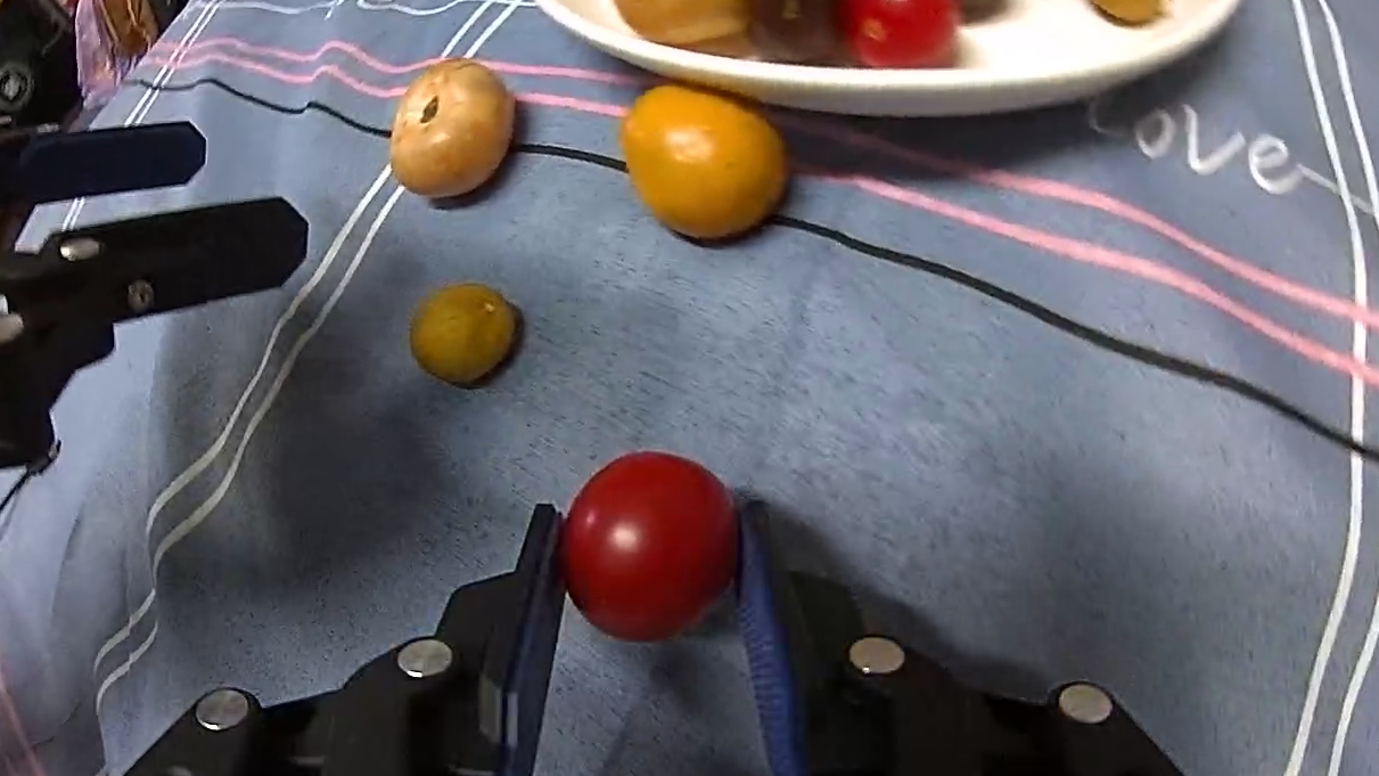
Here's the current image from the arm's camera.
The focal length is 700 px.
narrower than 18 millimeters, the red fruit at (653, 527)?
no
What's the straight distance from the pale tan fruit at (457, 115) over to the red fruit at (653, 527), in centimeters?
14.8 centimeters
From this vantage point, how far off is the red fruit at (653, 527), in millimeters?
104 millimeters
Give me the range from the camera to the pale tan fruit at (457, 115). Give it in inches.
7.8 inches
